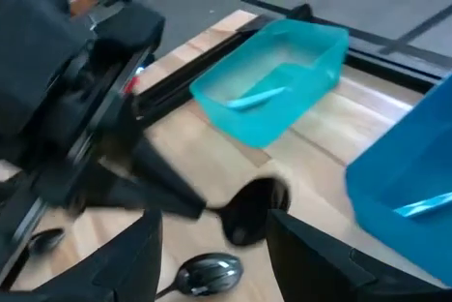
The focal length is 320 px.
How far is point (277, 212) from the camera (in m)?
0.10
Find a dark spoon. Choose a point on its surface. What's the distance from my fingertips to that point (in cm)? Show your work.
Where the fingertips would meet: at (222, 225), depth ≈ 10.9 cm
Dark spoon: at (264, 195), depth ≈ 15.1 cm
Forward = object depth - fingertip depth = 15.1 - 10.9 = 4.2 cm
Right of the fingertips ≈ 2.4 cm
Down from the fingertips ≈ -0.7 cm
Distance = √(forward² + right² + down²) = √(4.2² + 2.4² + (-0.7)²) = 4.9 cm
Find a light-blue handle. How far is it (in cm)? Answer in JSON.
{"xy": [416, 208], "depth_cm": 27.8}
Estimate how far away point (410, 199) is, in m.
0.29
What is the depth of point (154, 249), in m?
0.09
